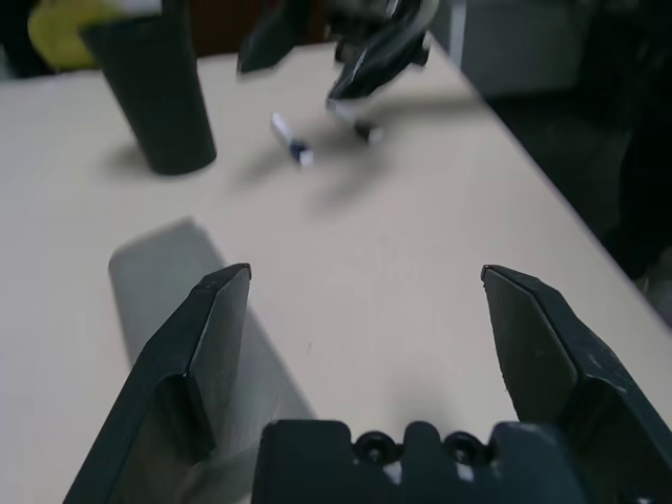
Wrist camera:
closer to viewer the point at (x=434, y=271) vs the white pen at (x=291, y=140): point at (x=434, y=271)
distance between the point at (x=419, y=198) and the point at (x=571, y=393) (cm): 22.4
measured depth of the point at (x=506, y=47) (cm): 189.9
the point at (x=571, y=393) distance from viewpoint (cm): 7.7
